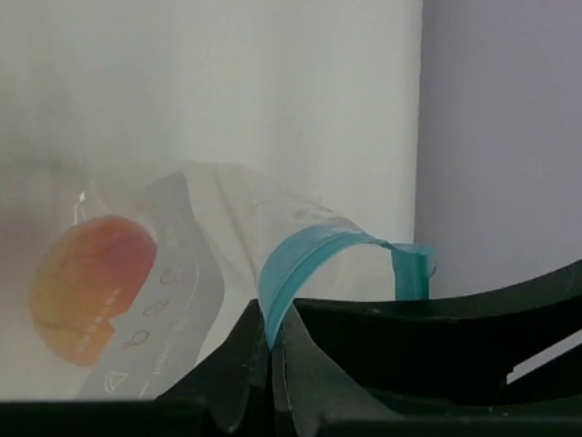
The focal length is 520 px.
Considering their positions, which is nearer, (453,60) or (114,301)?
(114,301)

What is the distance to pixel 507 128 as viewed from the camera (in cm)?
66.6

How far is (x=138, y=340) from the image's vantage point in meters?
0.253

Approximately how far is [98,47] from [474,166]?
1.750 feet

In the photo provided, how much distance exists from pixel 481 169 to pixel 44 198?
0.567m

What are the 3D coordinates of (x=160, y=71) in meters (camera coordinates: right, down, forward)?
(-0.080, -0.090, 0.322)

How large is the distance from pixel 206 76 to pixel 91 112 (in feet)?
0.320

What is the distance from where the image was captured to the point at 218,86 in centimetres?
36.6

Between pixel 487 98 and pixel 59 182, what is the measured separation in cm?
56.4

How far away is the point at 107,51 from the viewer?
28.9cm

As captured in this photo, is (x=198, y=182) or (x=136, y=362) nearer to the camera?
(x=136, y=362)

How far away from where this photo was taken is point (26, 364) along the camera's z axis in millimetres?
257

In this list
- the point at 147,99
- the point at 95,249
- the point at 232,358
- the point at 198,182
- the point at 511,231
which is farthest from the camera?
the point at 511,231

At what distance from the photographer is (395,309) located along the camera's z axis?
7.54 inches

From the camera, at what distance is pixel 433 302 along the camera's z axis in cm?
19.2

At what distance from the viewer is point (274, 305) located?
13.4cm

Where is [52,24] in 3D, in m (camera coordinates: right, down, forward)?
(-0.120, -0.098, 0.261)

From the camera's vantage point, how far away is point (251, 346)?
0.104 m

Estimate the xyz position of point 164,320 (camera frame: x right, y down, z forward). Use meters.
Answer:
(-0.065, 0.052, 0.265)

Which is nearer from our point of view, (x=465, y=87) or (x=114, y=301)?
(x=114, y=301)

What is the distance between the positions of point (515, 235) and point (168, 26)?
1.711 feet

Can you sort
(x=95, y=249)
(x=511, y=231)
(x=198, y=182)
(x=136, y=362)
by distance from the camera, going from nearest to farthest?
(x=136, y=362)
(x=95, y=249)
(x=198, y=182)
(x=511, y=231)

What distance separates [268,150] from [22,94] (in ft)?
0.673
